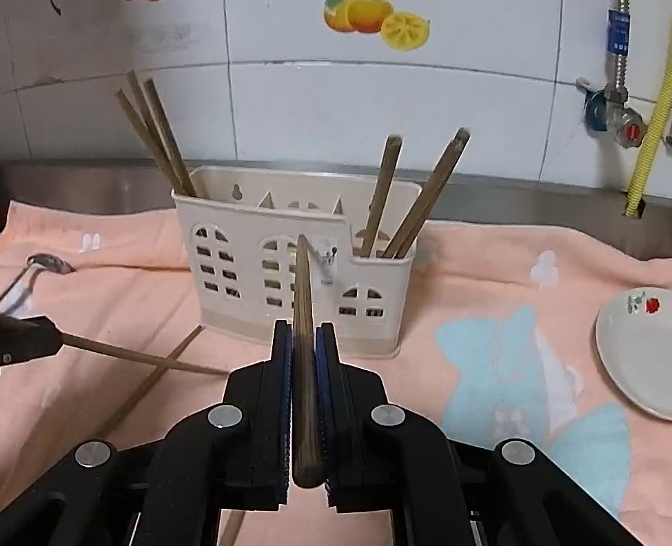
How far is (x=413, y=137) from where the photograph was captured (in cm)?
40.3

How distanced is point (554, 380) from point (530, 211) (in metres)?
0.171

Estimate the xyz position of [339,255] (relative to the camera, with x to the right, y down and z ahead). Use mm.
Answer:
(3, -13, 311)

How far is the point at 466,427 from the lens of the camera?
1.027ft

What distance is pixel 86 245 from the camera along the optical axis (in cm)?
48.4

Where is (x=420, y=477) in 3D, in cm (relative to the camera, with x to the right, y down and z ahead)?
(1.5, 3.5, 6.6)

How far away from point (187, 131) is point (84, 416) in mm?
313

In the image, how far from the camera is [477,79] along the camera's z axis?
35.8 cm

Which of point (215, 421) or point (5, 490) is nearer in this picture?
point (215, 421)

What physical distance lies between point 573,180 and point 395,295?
250 mm

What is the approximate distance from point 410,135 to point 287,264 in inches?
7.41

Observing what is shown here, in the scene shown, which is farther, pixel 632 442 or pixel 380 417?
pixel 632 442

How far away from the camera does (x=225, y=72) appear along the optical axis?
385 millimetres

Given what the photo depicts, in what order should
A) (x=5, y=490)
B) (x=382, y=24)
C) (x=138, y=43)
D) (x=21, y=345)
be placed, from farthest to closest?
1. (x=138, y=43)
2. (x=382, y=24)
3. (x=5, y=490)
4. (x=21, y=345)

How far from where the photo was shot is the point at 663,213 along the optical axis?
0.378 m

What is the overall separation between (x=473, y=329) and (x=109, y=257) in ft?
1.347

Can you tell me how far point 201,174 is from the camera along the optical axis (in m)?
0.356

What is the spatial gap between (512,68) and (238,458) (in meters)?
0.401

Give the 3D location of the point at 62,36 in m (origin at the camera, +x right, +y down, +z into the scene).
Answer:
(-0.320, -0.273, 0.366)

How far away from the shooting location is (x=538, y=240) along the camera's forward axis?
413mm

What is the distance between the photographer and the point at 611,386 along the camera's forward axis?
0.328m

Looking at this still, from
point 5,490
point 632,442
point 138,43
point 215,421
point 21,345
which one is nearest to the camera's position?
point 215,421

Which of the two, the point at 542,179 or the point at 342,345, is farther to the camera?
the point at 542,179
